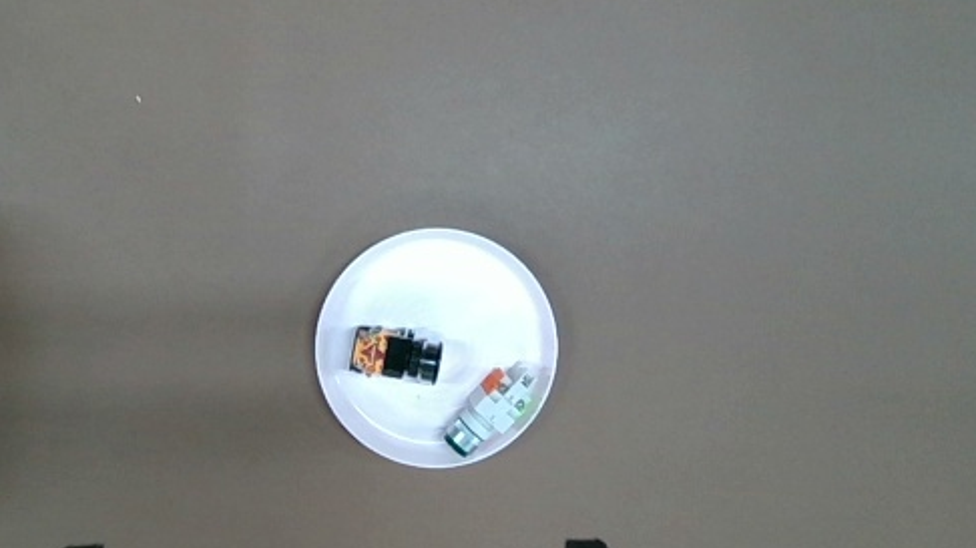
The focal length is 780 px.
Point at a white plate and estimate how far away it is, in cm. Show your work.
Pixel: (454, 286)
Endpoints: (316, 348), (557, 348)
Apparent span = 557 - 316 = 241 px
True span: about 18.5 cm
Depth = focal length * true span / apparent span = 780 * 18.5 / 241 = 59.9 cm
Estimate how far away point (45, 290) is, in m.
0.606
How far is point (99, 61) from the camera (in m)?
0.593
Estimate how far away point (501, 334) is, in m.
0.604
